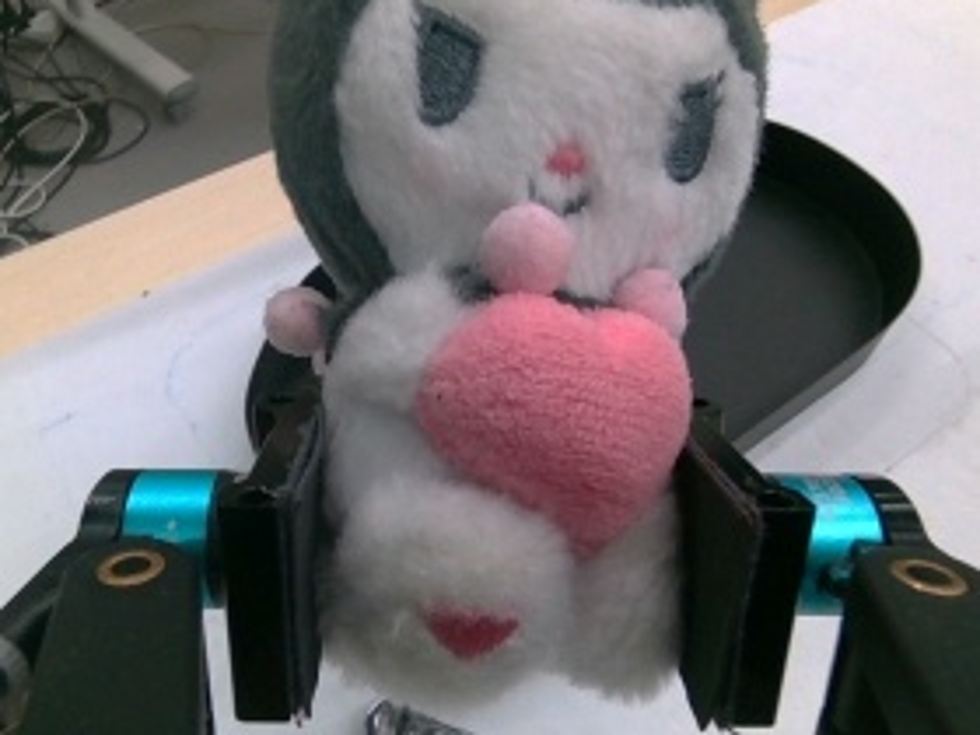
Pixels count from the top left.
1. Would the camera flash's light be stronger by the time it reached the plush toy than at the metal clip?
yes
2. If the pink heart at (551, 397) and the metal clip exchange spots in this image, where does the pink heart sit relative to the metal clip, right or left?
left
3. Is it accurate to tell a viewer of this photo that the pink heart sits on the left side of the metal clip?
no
